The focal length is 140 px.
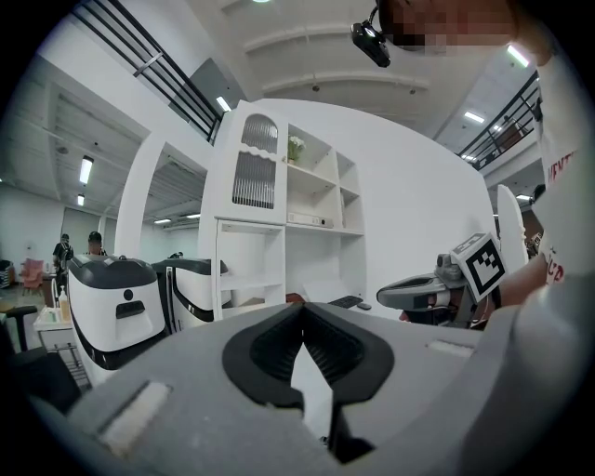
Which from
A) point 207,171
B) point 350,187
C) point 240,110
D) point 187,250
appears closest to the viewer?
point 240,110

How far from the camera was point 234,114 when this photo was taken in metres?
0.504

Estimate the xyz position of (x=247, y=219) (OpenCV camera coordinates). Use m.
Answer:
(-0.194, -0.063, 0.516)

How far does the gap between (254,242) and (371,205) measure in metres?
1.118

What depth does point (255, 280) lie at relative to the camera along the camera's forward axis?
59.1 centimetres

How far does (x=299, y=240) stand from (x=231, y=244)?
2.508 feet

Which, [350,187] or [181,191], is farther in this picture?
[181,191]

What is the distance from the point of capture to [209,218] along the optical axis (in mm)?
1645

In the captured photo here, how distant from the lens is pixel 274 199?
593mm

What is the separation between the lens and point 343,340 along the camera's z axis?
62mm

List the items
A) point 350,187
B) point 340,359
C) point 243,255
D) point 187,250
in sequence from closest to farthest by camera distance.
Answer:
point 340,359
point 350,187
point 243,255
point 187,250

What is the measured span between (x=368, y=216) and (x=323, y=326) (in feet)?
3.627

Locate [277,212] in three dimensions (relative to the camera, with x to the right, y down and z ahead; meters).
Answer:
(-0.090, -0.103, 0.593)

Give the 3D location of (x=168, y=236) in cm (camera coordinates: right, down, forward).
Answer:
(-535.0, 1.5, 457.9)

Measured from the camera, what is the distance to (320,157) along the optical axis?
1002 millimetres

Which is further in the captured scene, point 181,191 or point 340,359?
point 181,191

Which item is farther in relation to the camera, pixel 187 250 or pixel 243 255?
pixel 187 250

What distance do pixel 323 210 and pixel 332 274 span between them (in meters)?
0.580

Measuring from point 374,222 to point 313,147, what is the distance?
0.716 metres

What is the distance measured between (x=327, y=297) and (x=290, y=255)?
486 mm

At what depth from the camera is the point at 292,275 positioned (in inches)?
48.06

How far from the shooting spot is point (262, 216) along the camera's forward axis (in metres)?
0.552

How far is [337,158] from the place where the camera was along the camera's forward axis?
101.1 cm
